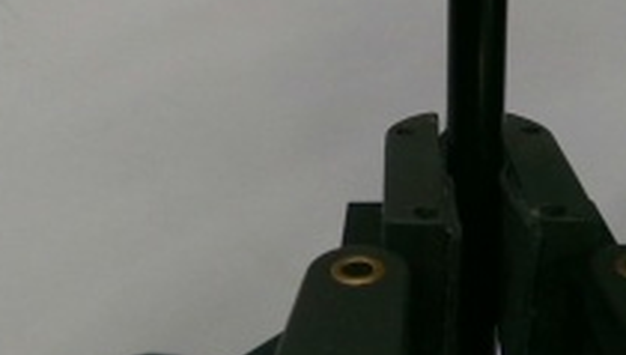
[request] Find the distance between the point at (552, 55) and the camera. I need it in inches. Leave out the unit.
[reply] 9.2
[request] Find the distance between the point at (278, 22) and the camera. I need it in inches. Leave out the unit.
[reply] 10.2
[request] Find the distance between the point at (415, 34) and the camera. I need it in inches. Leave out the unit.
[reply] 9.8
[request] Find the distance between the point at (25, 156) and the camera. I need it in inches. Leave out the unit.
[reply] 9.1
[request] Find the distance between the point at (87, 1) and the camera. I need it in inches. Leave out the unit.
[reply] 11.0
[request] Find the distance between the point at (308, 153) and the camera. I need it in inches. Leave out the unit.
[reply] 8.6
